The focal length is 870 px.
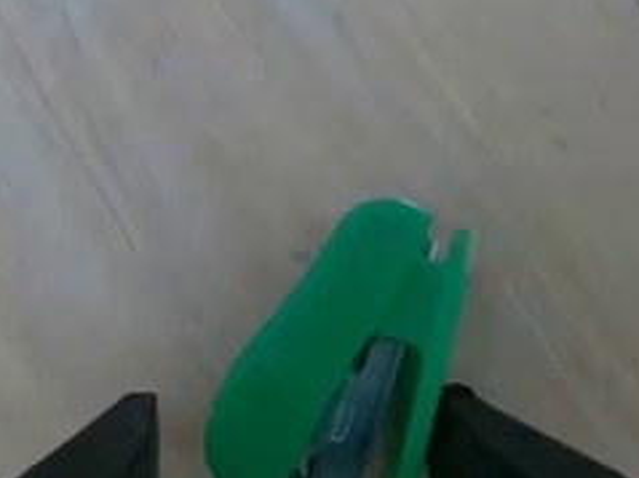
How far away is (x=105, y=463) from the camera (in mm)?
80

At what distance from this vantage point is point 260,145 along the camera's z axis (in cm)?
10.7

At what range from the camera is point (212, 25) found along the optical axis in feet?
0.352

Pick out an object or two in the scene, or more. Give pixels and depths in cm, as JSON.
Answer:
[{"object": "green stapler", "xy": [343, 396], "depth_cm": 9.6}]

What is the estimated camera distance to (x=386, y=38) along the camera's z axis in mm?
107

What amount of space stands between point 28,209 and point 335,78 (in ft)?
0.137

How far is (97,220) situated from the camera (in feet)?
0.350

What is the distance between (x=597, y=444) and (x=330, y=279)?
0.130 ft

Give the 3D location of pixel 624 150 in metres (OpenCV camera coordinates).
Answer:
(0.035, -0.010, 0.107)

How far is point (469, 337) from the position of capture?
4.19 inches

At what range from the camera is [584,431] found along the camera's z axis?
0.106 meters

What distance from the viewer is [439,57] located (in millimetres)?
107

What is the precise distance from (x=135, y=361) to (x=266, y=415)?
0.075 feet

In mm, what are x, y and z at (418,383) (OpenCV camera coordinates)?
(10, 16, 96)

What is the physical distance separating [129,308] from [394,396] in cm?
3.4
